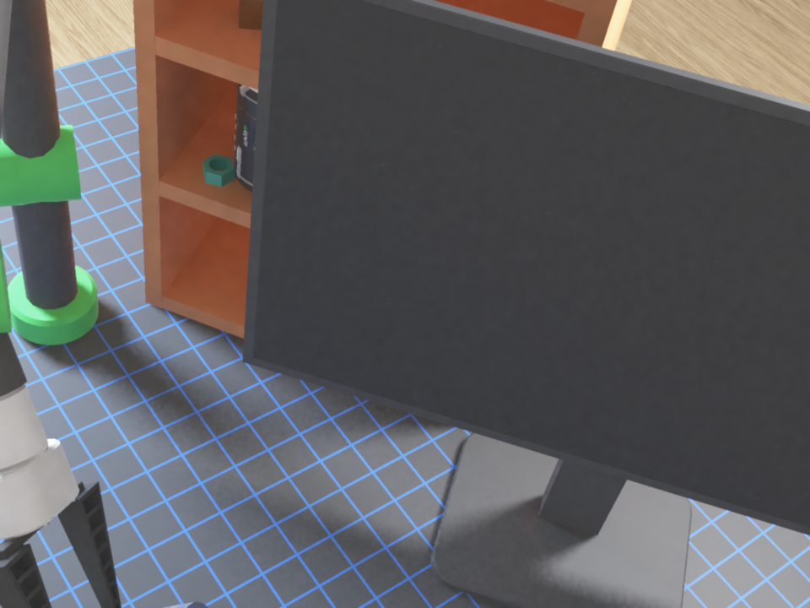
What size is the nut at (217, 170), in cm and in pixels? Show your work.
True size: about 2.7 cm
Endpoints: (202, 170), (234, 170)
Size in the image = 234 - 202 = 32 px
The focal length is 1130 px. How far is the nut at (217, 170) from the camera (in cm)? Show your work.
Depth = focal length * true size / size in the image = 1130 * 2.7 / 32 = 95.3 cm
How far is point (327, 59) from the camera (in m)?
0.703
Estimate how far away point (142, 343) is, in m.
1.088
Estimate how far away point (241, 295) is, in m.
1.123
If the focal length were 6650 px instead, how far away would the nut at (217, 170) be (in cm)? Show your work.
Depth = focal length * true size / size in the image = 6650 * 2.7 / 32 = 561.1 cm
